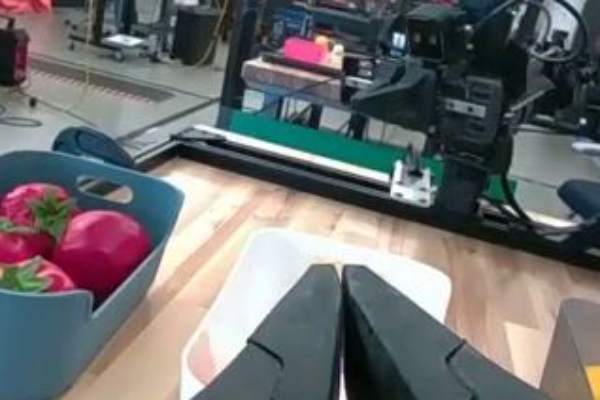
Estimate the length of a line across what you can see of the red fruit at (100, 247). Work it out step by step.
True size ≈ 5.6 cm
Endpoints: (74, 218), (127, 276)
Size in pixels = √((127 - 74)² + (276 - 218)²) = 79 px
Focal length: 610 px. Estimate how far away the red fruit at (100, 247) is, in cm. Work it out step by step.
Distance = focal length × true size / size in pixels = 610 × 5.6 / 79 = 43.2 cm
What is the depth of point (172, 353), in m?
0.407
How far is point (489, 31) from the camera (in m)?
0.612
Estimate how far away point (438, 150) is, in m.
0.745
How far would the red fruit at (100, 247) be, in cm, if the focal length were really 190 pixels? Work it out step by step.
Distance = focal length × true size / size in pixels = 190 × 5.6 / 79 = 13.5 cm
